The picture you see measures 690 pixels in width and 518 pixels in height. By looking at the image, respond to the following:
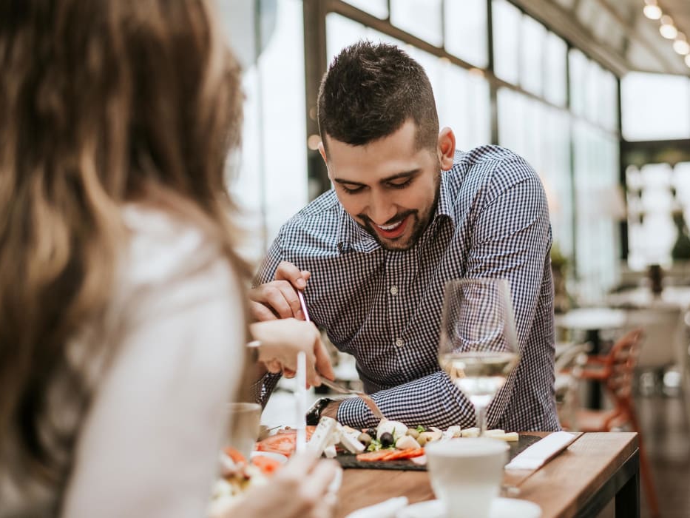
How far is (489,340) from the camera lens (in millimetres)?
1121

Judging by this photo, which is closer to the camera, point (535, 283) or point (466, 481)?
point (466, 481)

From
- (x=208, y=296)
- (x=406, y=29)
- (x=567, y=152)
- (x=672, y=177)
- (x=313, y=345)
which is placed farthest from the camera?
(x=672, y=177)

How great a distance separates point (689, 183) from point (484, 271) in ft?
45.2

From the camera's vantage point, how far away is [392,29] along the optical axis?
21.2 feet

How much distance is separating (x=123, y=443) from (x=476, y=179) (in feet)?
4.56

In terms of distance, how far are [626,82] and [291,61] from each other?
38.4ft

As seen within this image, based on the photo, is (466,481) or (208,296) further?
(466,481)

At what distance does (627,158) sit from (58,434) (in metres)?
15.8

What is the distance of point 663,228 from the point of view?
1454 cm

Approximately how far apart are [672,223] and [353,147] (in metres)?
13.7

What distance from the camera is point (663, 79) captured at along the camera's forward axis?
14809mm

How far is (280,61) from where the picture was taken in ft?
16.9

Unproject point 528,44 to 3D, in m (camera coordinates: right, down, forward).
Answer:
(2.17, -2.54, 10.24)

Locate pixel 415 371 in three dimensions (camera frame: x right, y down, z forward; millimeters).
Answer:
(151, 240, 1843)

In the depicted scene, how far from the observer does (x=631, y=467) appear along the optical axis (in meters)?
1.42

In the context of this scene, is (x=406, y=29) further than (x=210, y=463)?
Yes

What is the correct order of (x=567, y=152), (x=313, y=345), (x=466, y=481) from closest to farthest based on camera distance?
(x=466, y=481)
(x=313, y=345)
(x=567, y=152)

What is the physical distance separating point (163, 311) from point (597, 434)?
1.02 meters

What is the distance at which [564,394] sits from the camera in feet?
13.2

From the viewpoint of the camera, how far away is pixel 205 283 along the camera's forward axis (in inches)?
26.0

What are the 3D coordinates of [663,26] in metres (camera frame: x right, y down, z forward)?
(4.15, -3.03, 11.24)

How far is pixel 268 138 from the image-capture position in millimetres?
5013
